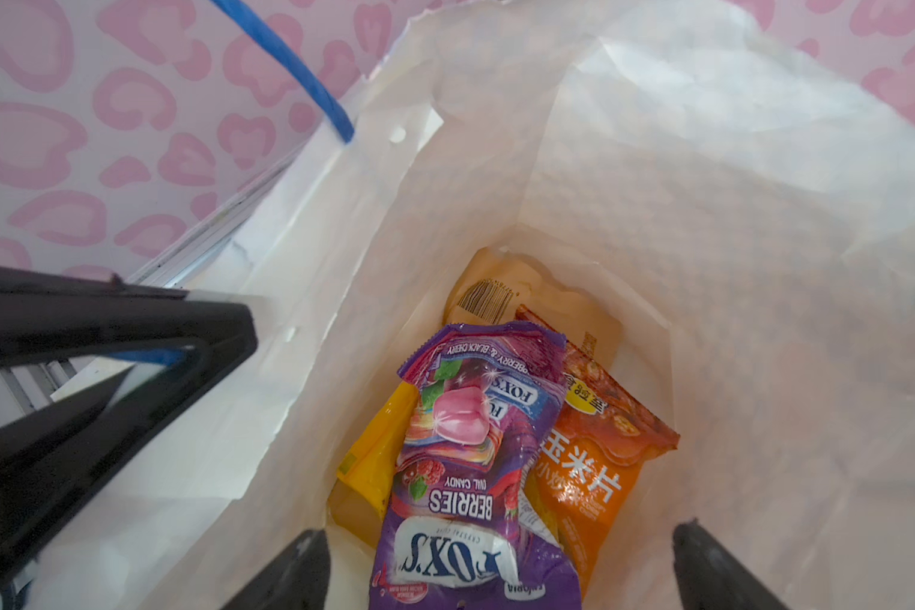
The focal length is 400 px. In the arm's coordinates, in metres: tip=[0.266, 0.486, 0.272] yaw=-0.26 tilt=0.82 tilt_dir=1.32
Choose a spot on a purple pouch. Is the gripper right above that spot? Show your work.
Purple pouch: pixel (473, 570)
Going straight down, the gripper lands at: (497, 514)
Offset right in the image ≈ -0.013 m
Offset up in the image ≈ -0.026 m
Image right, in the arm's axes = (cos(yaw), sin(yaw)) = (cos(-0.26), sin(-0.26)) = (0.966, -0.257)
Image up, in the arm's axes = (-sin(yaw), cos(yaw)) = (0.257, 0.966)
Move = offset right × image right + offset up × image up = -0.013 × (0.966, -0.257) + (-0.026) × (0.257, 0.966) = (-0.019, -0.022) m
Target = tip + move = (0.266, 0.486) + (-0.019, -0.022) = (0.247, 0.464) m
Length of the move = √((-0.019)² + (-0.022)²) = 0.029 m
Lined up (within 0.02 m)? 0.029 ≥ 0.02, so no
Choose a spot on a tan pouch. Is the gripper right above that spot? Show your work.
Tan pouch: pixel (501, 283)
Going straight down, the gripper lands at: (497, 514)
Offset right in the image ≈ 0.003 m
Offset up in the image ≈ 0.159 m
Image right, in the arm's axes = (cos(yaw), sin(yaw)) = (cos(-0.26), sin(-0.26)) = (0.966, -0.257)
Image up, in the arm's axes = (-sin(yaw), cos(yaw)) = (0.257, 0.966)
Move = offset right × image right + offset up × image up = 0.003 × (0.966, -0.257) + 0.159 × (0.257, 0.966) = (0.044, 0.153) m
Target = tip + move = (0.266, 0.486) + (0.044, 0.153) = (0.310, 0.639) m
Length of the move = √(0.044² + 0.153²) = 0.159 m
Lined up (within 0.02 m)? 0.159 ≥ 0.02, so no
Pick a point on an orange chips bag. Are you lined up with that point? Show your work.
Orange chips bag: pixel (601, 443)
Going straight down, the gripper lands at: (497, 514)
Offset right in the image ≈ 0.062 m
Offset up in the image ≈ 0.034 m
Image right, in the arm's axes = (cos(yaw), sin(yaw)) = (cos(-0.26), sin(-0.26)) = (0.966, -0.257)
Image up, in the arm's axes = (-sin(yaw), cos(yaw)) = (0.257, 0.966)
Move = offset right × image right + offset up × image up = 0.062 × (0.966, -0.257) + 0.034 × (0.257, 0.966) = (0.069, 0.017) m
Target = tip + move = (0.266, 0.486) + (0.069, 0.017) = (0.335, 0.503) m
Length of the move = √(0.069² + 0.017²) = 0.071 m
Lined up (within 0.02 m)? 0.071 ≥ 0.02, so no
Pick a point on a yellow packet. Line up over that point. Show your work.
Yellow packet: pixel (365, 473)
Going straight down, the gripper lands at: (497, 514)
Offset right in the image ≈ -0.087 m
Offset up in the image ≈ 0.019 m
Image right, in the arm's axes = (cos(yaw), sin(yaw)) = (cos(-0.26), sin(-0.26)) = (0.966, -0.257)
Image up, in the arm's axes = (-sin(yaw), cos(yaw)) = (0.257, 0.966)
Move = offset right × image right + offset up × image up = -0.087 × (0.966, -0.257) + 0.019 × (0.257, 0.966) = (-0.079, 0.041) m
Target = tip + move = (0.266, 0.486) + (-0.079, 0.041) = (0.187, 0.527) m
Length of the move = √((-0.079)² + 0.041²) = 0.089 m
Lined up already (within 0.02 m)? 0.089 ≥ 0.02, so no
